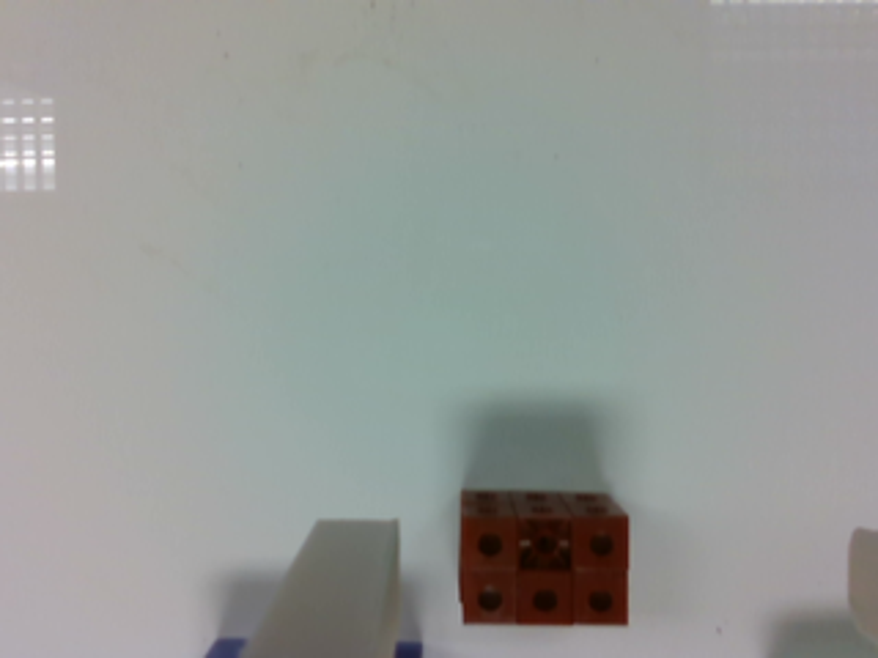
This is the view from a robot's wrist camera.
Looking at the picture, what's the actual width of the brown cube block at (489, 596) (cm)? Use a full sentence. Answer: A grasp on the brown cube block at (489, 596) requires a jaw opening of about 1.7 centimeters.
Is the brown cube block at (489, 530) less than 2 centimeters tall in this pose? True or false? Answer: False.
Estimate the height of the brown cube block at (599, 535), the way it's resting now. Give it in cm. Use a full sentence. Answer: The brown cube block at (599, 535) rises 3.7 centimeters from the tabletop.
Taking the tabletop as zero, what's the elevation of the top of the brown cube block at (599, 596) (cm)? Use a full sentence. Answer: Measured up from the tabletop, the highest point of the brown cube block at (599, 596) is at 3.7 centimeters.
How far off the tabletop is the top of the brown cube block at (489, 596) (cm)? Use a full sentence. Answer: Measured up from the tabletop, the highest point of the brown cube block at (489, 596) is at 3.7 centimeters.
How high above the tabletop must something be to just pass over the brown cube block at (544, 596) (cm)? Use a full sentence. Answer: Measured up from the tabletop, the highest point of the brown cube block at (544, 596) is at 3.7 centimeters.
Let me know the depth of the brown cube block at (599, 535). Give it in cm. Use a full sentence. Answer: Looking through the camera, the brown cube block at (599, 535) is about 28.6 centimeters away.
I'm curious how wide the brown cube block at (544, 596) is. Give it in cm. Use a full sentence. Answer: The real-world width of the brown cube block at (544, 596) is close to 1.9 centimeters.
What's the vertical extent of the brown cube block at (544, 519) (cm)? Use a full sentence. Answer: As it sits, the brown cube block at (544, 519) is 3.6 centimeters tall.
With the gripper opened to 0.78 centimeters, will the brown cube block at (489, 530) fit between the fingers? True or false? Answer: False.
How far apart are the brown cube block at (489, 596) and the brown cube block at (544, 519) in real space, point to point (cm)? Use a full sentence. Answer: The brown cube block at (544, 519) lies at a distance from the brown cube block at (489, 596) of about 3.3 centimeters.
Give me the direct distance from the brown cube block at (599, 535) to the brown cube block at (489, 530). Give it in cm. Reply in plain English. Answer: Straight-line distance, the brown cube block at (599, 535) to the brown cube block at (489, 530): 3.7 centimeters.
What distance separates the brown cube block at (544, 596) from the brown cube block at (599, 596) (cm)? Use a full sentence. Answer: The straight-line distance between the brown cube block at (544, 596) and the brown cube block at (599, 596) is 1.9 centimeters.
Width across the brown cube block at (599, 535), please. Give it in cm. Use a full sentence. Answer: In reality, the brown cube block at (599, 535) is 1.8 centimeters wide.
